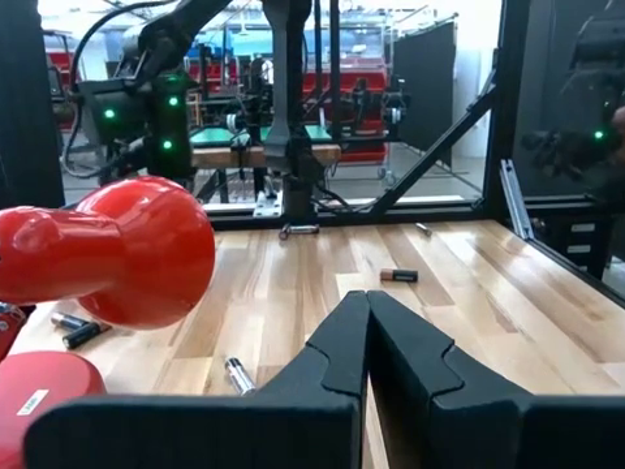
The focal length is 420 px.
Told to pick the object farther right in the photo, which should the robot choose: the silver-and-black battery at (241, 379) or the red desk lamp at (116, 254)?
a. the silver-and-black battery b. the red desk lamp
=> a.
If the red desk lamp at (116, 254) and the silver-and-black battery at (241, 379) were swept rightward together in the camera's view, which of the silver-and-black battery at (241, 379) or the red desk lamp at (116, 254) would be at the back, liable to be bumped from behind?
a. the silver-and-black battery b. the red desk lamp
=> b.
